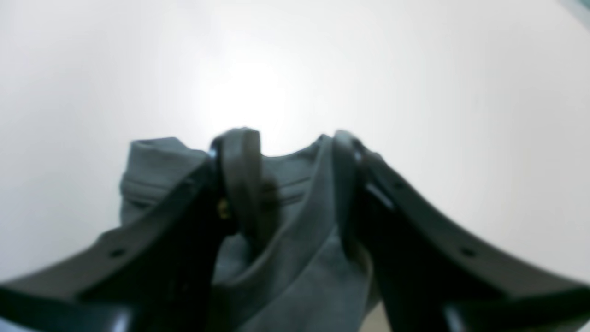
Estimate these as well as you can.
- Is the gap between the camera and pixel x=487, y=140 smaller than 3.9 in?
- No.
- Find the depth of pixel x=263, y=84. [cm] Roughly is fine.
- 21 cm.
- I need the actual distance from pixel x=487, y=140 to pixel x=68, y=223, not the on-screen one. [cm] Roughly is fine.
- 32 cm.
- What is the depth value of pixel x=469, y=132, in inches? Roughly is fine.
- 8 in.
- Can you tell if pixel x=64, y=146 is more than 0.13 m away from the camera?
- Yes.
